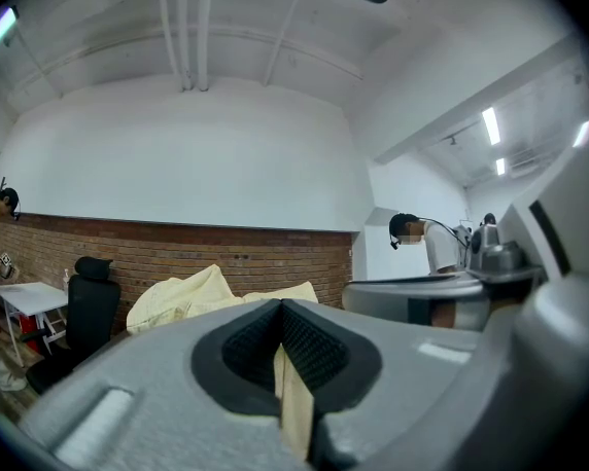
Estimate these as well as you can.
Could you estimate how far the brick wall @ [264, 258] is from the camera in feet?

That's 4.1ft.

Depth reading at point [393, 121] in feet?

Point [393, 121] sits about 3.7ft away.

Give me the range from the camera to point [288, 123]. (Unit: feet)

About 4.4ft.

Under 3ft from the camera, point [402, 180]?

Nope.

